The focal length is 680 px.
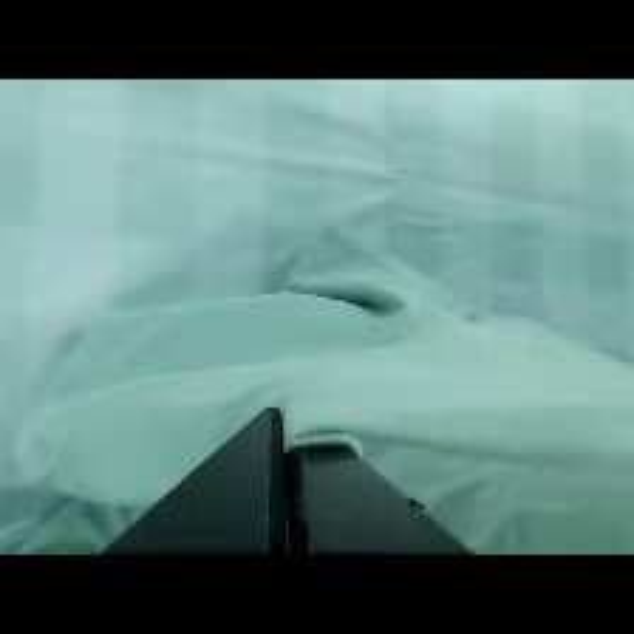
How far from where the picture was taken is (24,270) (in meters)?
0.327

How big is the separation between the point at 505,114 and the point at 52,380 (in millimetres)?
330

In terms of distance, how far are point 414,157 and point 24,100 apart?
22.6 cm

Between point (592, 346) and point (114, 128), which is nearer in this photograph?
point (114, 128)

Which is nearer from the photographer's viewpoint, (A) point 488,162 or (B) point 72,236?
(B) point 72,236

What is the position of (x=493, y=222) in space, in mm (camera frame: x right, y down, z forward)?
(128, -68, 439)

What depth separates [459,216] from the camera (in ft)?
1.408

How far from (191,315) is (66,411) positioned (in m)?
0.078

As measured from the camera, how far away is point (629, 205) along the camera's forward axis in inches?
19.13

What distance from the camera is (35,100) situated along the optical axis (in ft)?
1.103

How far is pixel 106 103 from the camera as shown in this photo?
13.79 inches

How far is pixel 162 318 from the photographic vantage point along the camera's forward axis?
34.9 centimetres

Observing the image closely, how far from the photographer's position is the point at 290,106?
39.7 centimetres

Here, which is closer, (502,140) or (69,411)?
(69,411)

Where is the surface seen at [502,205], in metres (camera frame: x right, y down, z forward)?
(0.135, -0.080, 0.443)

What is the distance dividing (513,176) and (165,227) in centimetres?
23.7

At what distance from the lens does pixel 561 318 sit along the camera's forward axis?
44.9cm

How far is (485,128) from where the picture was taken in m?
0.446

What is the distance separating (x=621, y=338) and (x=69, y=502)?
369mm

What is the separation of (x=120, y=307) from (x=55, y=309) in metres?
0.031

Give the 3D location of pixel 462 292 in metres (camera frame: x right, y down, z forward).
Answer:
(0.104, -0.022, 0.422)
